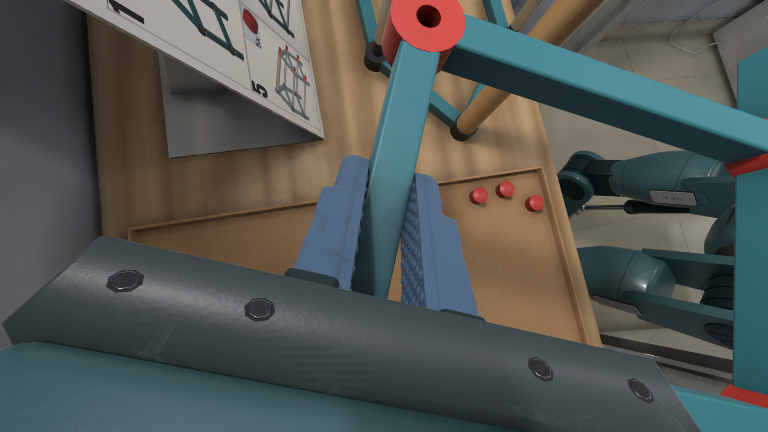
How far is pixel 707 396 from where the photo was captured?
151 millimetres

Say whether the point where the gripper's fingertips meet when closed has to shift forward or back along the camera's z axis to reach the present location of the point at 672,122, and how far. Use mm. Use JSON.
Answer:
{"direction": "forward", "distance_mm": 22}

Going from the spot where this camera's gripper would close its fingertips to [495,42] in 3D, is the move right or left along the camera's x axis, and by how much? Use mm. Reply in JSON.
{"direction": "right", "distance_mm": 49}

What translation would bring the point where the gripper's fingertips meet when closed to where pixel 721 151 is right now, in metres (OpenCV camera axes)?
(0.178, -0.021, 0.037)

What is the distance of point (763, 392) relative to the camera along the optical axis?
6.44 inches

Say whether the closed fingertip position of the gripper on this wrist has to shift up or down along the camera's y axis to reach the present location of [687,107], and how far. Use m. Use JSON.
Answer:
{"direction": "up", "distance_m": 0.040}

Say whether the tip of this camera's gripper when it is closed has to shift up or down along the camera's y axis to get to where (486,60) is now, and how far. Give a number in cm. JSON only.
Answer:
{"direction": "up", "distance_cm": 5.7}

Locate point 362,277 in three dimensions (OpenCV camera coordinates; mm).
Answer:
(-8, 23, 132)

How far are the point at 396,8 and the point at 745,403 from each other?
0.229 metres

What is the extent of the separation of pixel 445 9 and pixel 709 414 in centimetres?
20.5

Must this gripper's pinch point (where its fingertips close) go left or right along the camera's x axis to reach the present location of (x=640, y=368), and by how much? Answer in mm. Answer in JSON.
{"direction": "right", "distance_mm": 51}

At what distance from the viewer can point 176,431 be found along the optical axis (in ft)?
0.134

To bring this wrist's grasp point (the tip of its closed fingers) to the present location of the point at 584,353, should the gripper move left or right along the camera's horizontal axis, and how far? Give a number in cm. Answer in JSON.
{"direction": "right", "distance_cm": 3.9}

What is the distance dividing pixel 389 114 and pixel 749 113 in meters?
0.210

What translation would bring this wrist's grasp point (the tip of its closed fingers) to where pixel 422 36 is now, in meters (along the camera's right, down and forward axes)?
(0.016, -0.064, 0.001)

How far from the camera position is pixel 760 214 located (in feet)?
0.598

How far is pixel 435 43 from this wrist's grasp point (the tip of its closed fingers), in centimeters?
6.5

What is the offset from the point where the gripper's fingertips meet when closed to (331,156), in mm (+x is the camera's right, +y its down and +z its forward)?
(-71, -67, 327)

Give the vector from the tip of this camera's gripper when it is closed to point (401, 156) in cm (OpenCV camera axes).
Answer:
(0.6, -1.1, -0.9)

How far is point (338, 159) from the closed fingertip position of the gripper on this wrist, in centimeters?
33.9
